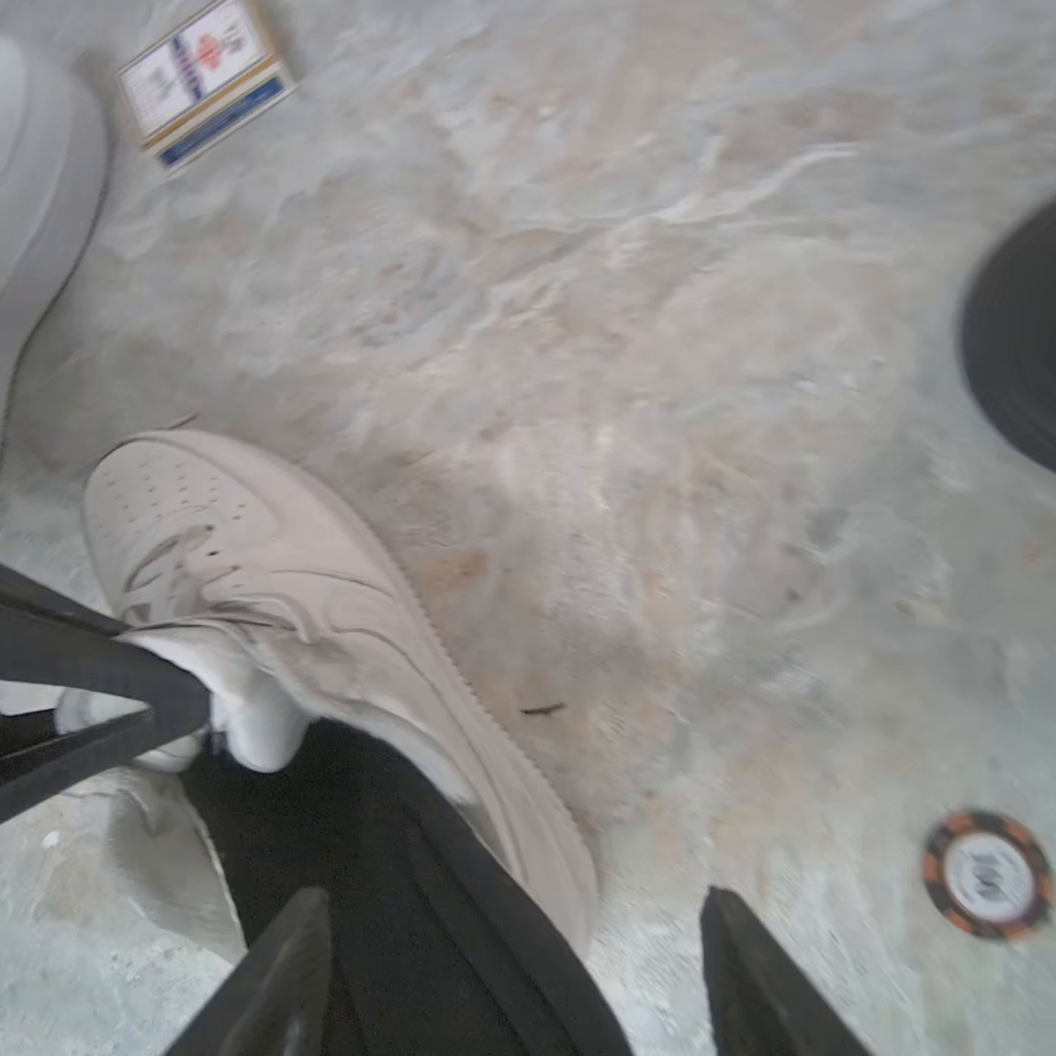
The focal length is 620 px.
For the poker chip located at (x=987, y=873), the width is 0.04 metres.
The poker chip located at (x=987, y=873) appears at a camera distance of 0.22 metres.
